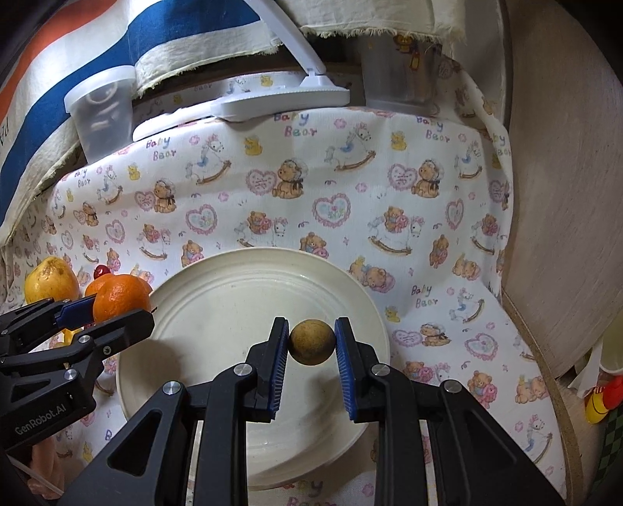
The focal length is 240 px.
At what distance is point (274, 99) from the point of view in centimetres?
16.3

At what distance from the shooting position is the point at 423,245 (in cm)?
21.0

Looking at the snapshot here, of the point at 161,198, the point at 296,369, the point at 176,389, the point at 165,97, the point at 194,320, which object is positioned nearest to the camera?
the point at 176,389

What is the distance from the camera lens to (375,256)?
0.734ft

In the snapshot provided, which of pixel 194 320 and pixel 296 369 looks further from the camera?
pixel 194 320

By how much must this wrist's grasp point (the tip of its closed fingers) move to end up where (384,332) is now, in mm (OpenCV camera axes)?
(46, 8, 15)

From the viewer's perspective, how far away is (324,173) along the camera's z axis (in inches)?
8.14

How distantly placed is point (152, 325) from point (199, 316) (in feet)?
0.22

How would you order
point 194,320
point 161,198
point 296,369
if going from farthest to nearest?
1. point 161,198
2. point 194,320
3. point 296,369

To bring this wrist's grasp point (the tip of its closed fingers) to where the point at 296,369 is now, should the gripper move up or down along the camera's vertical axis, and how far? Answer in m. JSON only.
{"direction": "down", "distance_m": 0.035}

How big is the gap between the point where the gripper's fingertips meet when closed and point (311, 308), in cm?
5.9

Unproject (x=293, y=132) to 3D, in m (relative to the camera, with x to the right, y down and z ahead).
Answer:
(-0.016, -0.112, 0.185)

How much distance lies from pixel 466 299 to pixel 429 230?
9.4 centimetres

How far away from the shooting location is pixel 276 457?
3.89 inches

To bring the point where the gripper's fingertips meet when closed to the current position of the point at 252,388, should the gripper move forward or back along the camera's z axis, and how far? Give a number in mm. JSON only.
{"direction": "back", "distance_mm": 56}

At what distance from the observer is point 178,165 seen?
0.19 metres

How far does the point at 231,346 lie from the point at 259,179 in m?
0.15

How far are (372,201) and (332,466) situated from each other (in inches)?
8.37

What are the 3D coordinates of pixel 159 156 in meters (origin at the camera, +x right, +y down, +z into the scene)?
(-0.148, -0.104, 0.182)

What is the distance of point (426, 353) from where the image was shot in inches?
6.68

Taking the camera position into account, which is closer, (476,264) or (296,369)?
(296,369)

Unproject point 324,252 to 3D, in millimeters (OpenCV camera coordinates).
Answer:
(13, -11, 237)

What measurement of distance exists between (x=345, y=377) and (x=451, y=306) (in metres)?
0.20

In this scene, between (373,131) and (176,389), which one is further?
(373,131)

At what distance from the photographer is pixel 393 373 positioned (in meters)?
0.08

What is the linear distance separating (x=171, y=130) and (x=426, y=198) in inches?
10.20

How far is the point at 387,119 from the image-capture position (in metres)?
0.18
